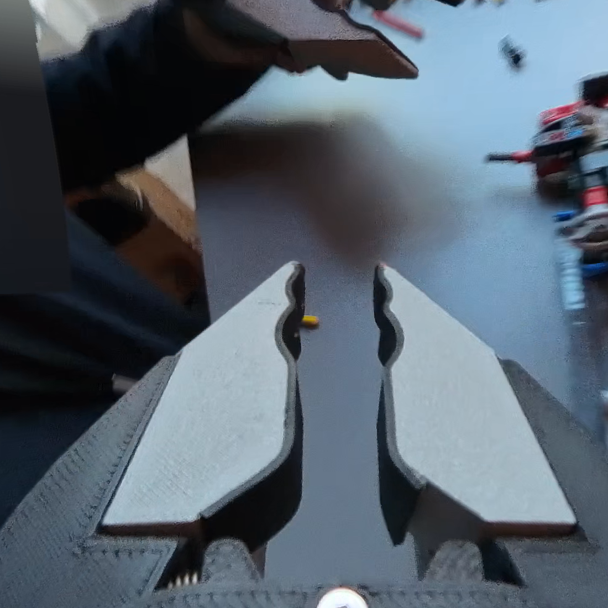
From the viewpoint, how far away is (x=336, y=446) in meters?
0.21

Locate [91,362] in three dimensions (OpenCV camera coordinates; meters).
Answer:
(-0.126, 0.036, 0.281)

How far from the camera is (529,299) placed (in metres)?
0.20

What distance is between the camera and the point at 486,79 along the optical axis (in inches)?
10.99

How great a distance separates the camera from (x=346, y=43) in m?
0.21

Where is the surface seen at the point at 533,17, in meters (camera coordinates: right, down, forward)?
(0.154, -0.189, 0.286)

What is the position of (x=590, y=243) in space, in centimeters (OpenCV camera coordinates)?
(11.0, -2.3, 16.2)

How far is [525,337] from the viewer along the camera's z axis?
0.630 feet

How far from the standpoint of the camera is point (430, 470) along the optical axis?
2.70 inches

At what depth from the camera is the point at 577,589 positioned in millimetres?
53

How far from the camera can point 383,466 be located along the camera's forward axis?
0.256ft

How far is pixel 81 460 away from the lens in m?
0.07
